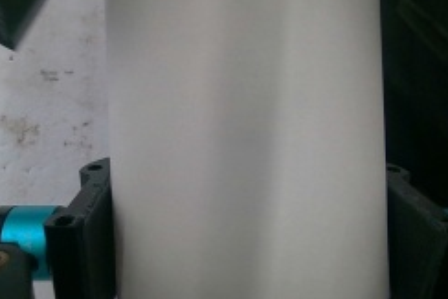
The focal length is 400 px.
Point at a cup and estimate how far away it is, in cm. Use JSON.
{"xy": [246, 143], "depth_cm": 5.9}
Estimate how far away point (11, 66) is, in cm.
19.7
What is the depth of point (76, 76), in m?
0.20
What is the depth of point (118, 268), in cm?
7.3
